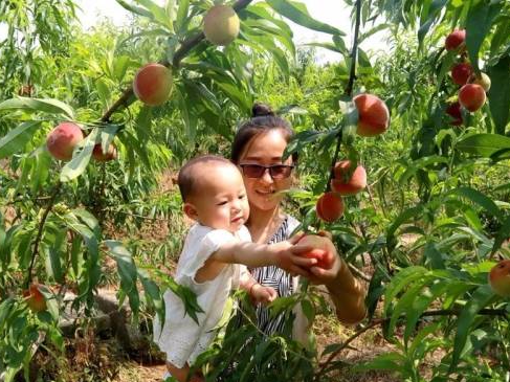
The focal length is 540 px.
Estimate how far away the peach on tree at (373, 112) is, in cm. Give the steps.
Edge pixels: (371, 93), (371, 136)
Real size ≈ 6.9 cm
Apparent size = 136 - 93 = 43 px
Depth = focal length · real size / apparent size = 540 · 6.9 / 43 = 86.7 cm
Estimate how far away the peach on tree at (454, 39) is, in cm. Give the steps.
Edge pixels: (455, 29), (455, 50)
Real size ≈ 4.6 cm
Apparent size = 50 - 29 = 21 px
Depth = focal length · real size / apparent size = 540 · 4.6 / 21 = 118.3 cm
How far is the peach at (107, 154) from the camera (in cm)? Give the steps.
Edge pixels: (92, 152), (116, 152)
Real size ≈ 4.1 cm
Apparent size = 116 - 92 = 24 px
Depth = focal length · real size / apparent size = 540 · 4.1 / 24 = 92.2 cm
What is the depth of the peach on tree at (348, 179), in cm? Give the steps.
Edge pixels: (331, 179), (367, 179)
Real size ≈ 6.1 cm
Apparent size = 367 - 331 = 36 px
Depth = focal length · real size / apparent size = 540 · 6.1 / 36 = 91.5 cm
